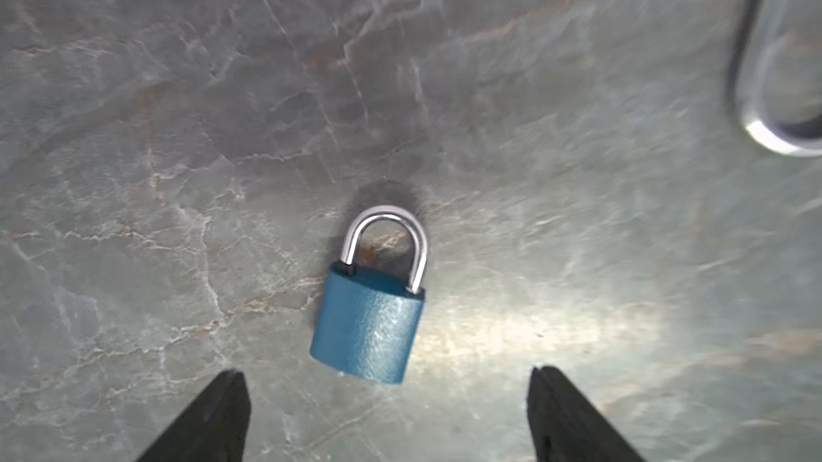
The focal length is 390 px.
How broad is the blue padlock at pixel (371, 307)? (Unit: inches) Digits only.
1.4

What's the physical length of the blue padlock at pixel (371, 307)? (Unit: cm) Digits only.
6.0

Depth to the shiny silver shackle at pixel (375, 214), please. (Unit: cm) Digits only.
14.8

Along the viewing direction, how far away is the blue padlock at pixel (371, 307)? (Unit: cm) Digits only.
14.1

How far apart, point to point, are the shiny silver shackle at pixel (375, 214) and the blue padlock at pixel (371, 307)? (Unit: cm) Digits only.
3.2

